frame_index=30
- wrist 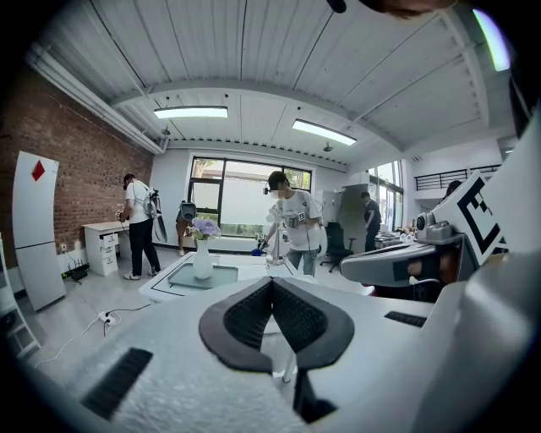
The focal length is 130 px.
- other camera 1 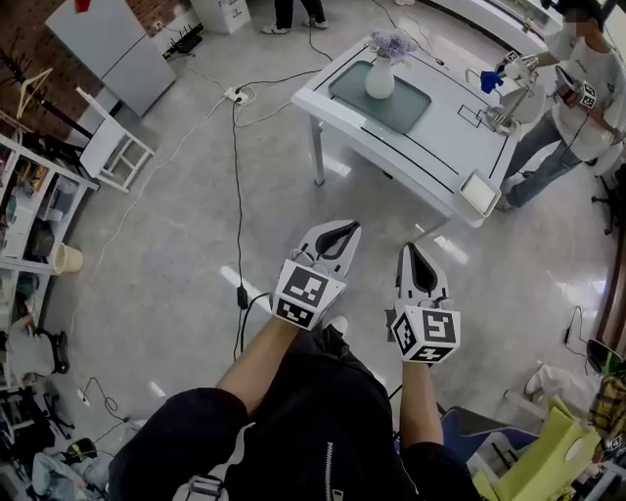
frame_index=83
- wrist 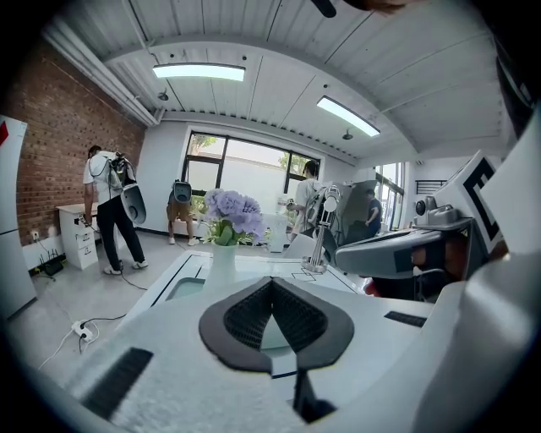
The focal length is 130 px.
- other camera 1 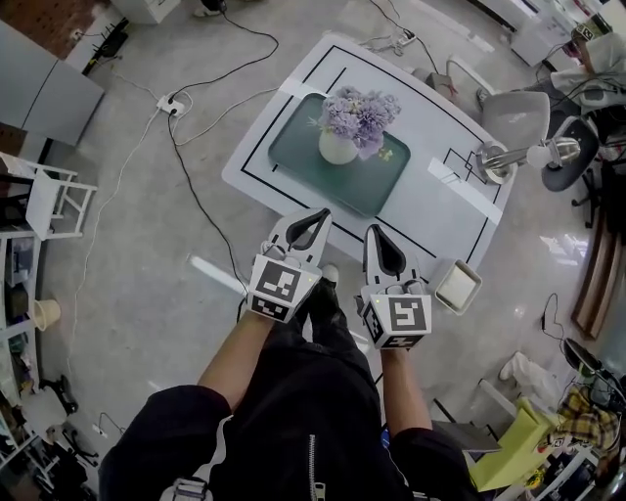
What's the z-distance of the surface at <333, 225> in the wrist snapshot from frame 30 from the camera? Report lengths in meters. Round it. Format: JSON {"answer_m": 3.0}
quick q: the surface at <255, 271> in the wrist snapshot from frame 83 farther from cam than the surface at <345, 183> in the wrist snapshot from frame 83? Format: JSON {"answer": false}
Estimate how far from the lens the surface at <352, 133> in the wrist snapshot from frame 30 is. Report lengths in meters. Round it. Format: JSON {"answer_m": 2.0}
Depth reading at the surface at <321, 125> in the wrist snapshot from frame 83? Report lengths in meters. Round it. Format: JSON {"answer_m": 2.2}
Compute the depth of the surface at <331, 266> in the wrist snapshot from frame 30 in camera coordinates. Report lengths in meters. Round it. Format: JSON {"answer_m": 2.7}
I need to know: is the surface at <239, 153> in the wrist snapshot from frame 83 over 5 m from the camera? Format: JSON {"answer": false}
